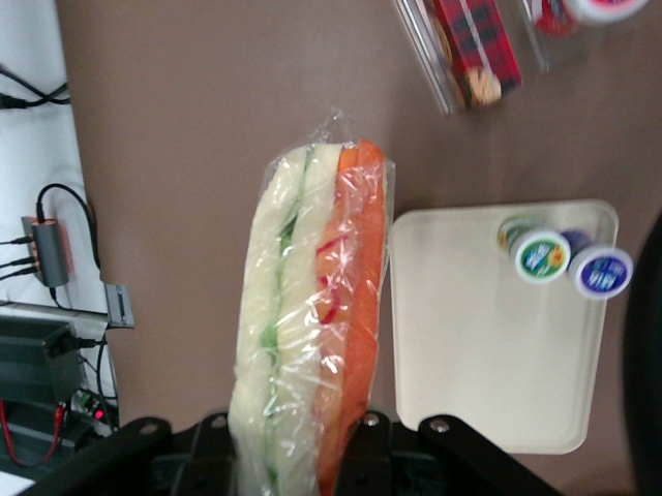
Q: For this image, determine the depth of the sandwich at x=311, y=311. [inches]
A: approx. 4.2 in
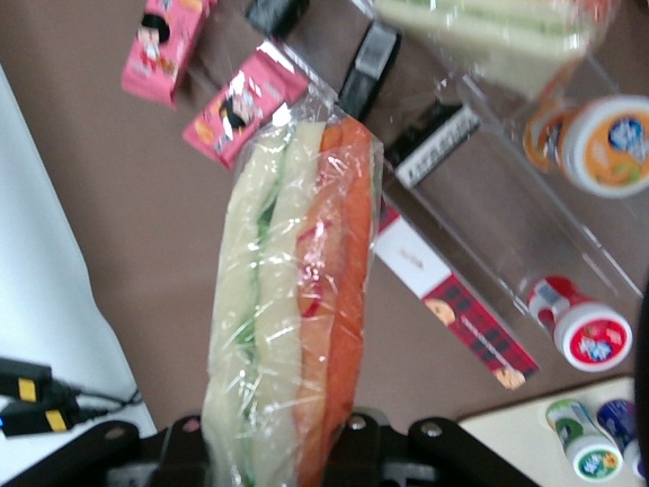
Q: For this image, determine the depth of the spot at pixel x=94, y=290. [inches]
A: approx. 22.2 in
